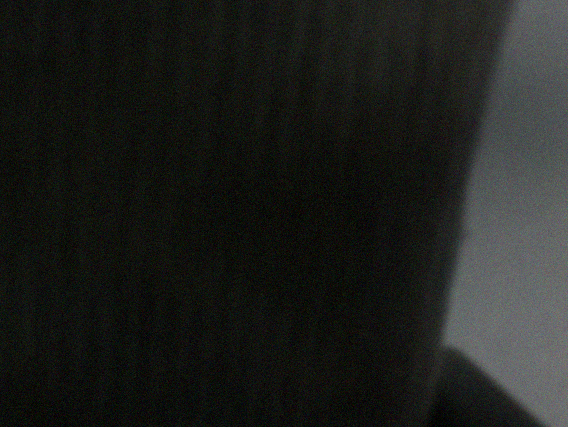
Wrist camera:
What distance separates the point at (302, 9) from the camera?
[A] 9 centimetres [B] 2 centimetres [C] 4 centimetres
A
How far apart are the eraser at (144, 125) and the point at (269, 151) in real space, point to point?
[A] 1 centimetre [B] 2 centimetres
A
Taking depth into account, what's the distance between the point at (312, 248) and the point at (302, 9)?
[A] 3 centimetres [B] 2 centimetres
B
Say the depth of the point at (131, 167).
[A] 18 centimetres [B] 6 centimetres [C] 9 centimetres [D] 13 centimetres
C
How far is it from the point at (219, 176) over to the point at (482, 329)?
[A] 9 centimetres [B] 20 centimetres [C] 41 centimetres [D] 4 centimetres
D
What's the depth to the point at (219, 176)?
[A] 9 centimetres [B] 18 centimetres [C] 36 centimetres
A
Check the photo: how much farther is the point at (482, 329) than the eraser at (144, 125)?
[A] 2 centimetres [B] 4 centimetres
B
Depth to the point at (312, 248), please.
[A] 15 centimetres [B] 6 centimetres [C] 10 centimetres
C
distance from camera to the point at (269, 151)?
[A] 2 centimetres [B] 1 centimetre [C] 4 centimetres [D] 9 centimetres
D
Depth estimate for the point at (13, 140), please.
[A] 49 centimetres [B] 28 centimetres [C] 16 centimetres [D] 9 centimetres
D
